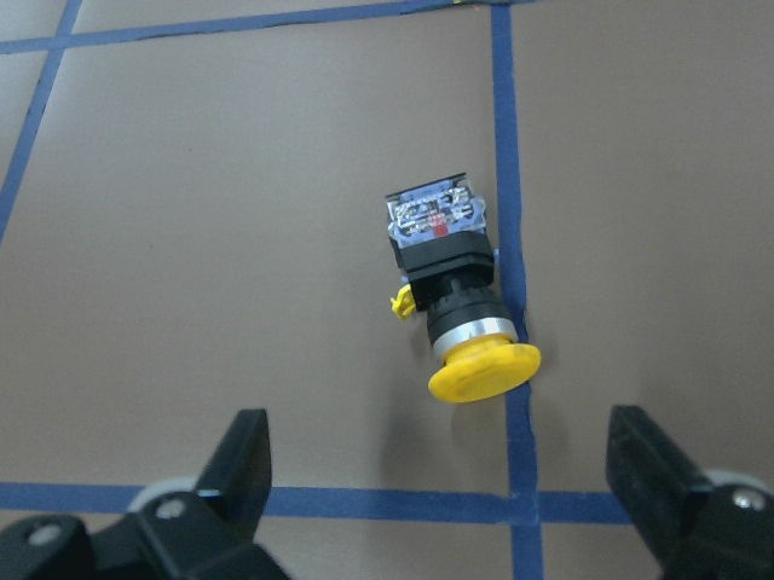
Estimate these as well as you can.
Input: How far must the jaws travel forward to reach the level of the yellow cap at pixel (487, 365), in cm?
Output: 1.9
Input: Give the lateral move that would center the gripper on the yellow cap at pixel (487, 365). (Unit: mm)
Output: right: 16
